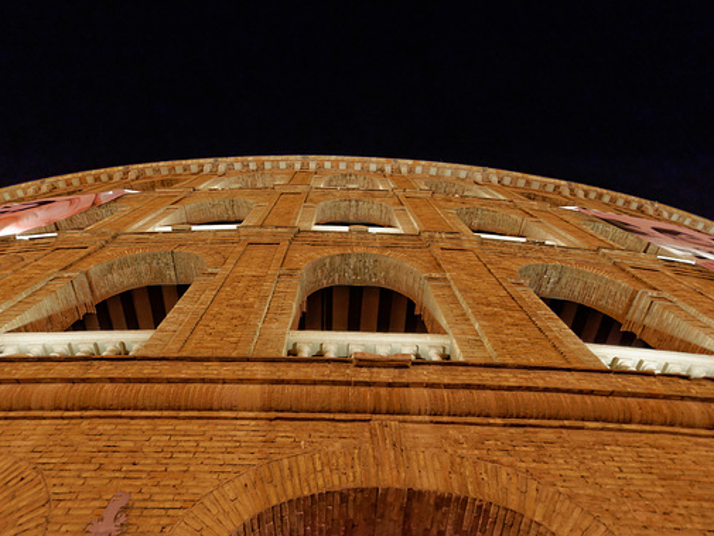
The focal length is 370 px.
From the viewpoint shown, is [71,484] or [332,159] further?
[332,159]

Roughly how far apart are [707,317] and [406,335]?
5824 millimetres

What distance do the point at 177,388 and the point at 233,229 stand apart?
5597mm

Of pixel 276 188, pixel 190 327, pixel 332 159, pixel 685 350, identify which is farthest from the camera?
pixel 332 159

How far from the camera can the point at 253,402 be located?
4133mm

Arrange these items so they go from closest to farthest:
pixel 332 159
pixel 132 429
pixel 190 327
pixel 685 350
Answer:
1. pixel 132 429
2. pixel 190 327
3. pixel 685 350
4. pixel 332 159

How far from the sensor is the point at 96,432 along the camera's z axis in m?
3.85

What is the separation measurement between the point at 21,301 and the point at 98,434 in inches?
170

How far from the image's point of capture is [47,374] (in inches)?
169

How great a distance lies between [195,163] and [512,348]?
58.5 feet

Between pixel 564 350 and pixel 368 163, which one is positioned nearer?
pixel 564 350

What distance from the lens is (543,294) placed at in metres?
9.22

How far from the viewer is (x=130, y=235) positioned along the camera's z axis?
909 cm

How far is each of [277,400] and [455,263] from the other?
17.1ft

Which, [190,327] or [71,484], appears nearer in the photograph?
[71,484]

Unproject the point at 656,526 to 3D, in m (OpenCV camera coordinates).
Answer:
(2.51, 2.18, 3.41)

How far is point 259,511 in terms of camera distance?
3.25 meters

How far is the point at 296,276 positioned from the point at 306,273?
69 cm

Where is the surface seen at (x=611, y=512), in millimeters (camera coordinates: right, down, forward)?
(2198, 2119, 3482)

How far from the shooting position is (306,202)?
12.2 metres

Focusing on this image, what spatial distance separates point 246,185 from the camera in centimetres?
1736

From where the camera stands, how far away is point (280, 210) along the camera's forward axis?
11402 mm

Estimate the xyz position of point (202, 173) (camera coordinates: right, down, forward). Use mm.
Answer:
(-7755, -4768, 18146)
